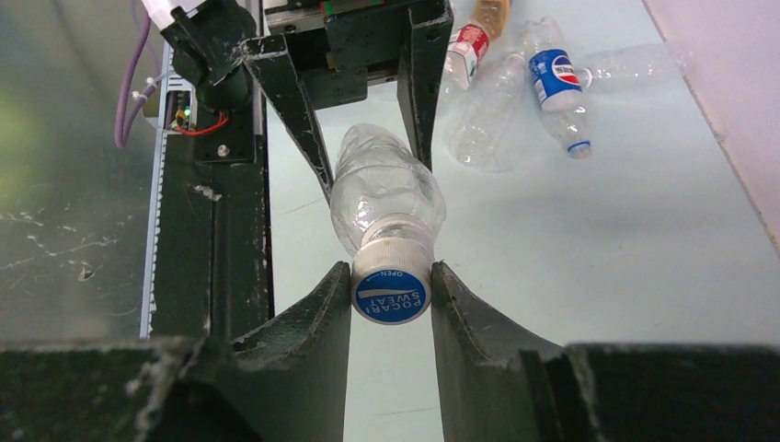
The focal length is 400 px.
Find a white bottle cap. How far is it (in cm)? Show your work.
Pixel: (394, 260)
Endpoints: (389, 324), (393, 238)
Size in the image = √((393 - 389)² + (324 - 238)²) = 86 px
True size ≈ 3.1 cm
Distance = focal length · true size / size in the image = 400 · 3.1 / 86 = 14.4 cm
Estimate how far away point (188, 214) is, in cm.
46.1
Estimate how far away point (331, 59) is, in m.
0.227
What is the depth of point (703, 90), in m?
0.674
